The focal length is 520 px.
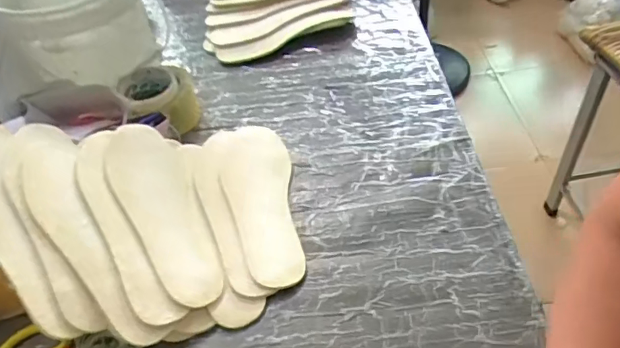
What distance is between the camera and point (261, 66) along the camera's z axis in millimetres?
848

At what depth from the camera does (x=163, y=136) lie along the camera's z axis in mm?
695

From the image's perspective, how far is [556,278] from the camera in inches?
60.40

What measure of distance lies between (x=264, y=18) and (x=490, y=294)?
0.62m

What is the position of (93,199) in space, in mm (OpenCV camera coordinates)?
(-240, 28, 573)

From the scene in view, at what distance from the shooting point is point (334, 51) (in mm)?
854

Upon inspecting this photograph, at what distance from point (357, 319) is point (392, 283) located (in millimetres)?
57

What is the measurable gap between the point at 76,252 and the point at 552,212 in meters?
1.40

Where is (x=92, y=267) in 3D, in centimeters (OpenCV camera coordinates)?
(-22.2, 9.6, 52.5)

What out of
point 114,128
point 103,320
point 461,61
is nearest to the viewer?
point 103,320

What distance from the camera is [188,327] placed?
1.754 feet

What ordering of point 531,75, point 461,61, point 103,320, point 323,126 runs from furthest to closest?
point 531,75 → point 461,61 → point 323,126 → point 103,320

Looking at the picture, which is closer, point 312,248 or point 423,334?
point 423,334

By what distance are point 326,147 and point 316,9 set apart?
29.6 cm

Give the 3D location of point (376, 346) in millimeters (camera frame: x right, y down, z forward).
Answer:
(66, 173, 517)

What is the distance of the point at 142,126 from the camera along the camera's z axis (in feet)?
2.20

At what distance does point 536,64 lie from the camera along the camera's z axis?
206.3 centimetres

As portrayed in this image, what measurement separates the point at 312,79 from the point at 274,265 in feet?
1.13

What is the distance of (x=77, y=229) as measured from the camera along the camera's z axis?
1.783ft

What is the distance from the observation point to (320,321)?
54.3cm

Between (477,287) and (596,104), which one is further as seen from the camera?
(596,104)

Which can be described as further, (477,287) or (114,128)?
(114,128)

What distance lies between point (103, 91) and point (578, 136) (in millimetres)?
1151
